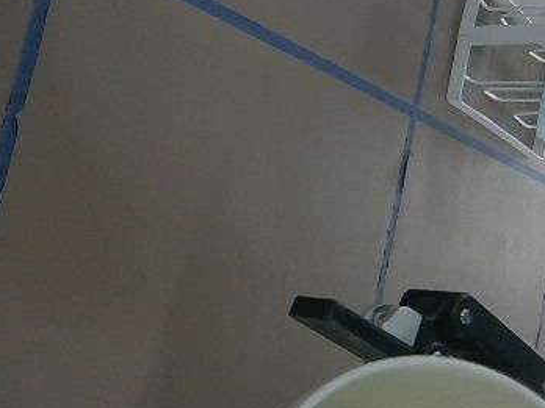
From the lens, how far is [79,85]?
0.391m

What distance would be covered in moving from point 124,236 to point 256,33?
0.170m

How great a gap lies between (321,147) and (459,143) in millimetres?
230

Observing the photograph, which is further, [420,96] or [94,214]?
[420,96]

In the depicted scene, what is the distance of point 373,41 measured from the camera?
607mm

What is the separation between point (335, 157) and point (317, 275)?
96mm

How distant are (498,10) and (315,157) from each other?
32.3cm

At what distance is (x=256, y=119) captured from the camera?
1.671 feet

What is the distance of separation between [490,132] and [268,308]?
0.375m

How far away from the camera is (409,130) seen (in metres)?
0.670

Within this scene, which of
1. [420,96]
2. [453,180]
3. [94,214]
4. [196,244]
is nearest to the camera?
[94,214]

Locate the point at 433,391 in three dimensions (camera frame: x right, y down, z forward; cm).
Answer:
(5.2, 6.1, 24.9)

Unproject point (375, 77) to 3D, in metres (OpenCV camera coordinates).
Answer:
(0.086, -0.107, 0.617)

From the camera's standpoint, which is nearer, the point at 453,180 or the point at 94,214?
the point at 94,214

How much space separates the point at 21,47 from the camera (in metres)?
0.361

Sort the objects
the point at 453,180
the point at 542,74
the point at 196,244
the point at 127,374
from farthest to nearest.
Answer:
the point at 542,74 > the point at 453,180 > the point at 196,244 > the point at 127,374

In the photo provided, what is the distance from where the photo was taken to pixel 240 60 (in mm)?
488

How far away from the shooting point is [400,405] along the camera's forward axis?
0.836ft

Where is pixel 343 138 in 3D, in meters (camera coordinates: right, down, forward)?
(0.057, -0.053, 0.594)

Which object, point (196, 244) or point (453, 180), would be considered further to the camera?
point (453, 180)

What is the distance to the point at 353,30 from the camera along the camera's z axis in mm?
584

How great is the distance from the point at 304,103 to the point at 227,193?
0.333ft

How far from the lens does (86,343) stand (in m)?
0.423
